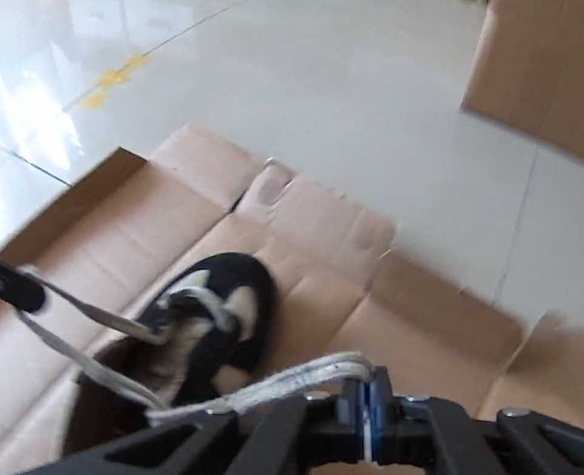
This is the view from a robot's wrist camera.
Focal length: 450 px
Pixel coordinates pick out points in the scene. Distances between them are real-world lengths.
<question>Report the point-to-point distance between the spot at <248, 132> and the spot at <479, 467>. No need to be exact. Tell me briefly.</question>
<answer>approx 50 cm</answer>
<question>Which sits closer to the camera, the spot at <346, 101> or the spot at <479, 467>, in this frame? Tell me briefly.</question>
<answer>Pretty sure it's the spot at <479, 467>.</answer>
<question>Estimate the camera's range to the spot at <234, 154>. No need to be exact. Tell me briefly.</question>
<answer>About 47 cm from the camera.</answer>
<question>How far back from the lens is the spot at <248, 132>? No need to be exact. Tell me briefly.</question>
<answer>Approximately 53 cm.</answer>
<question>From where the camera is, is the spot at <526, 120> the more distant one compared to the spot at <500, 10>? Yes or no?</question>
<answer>Yes.</answer>
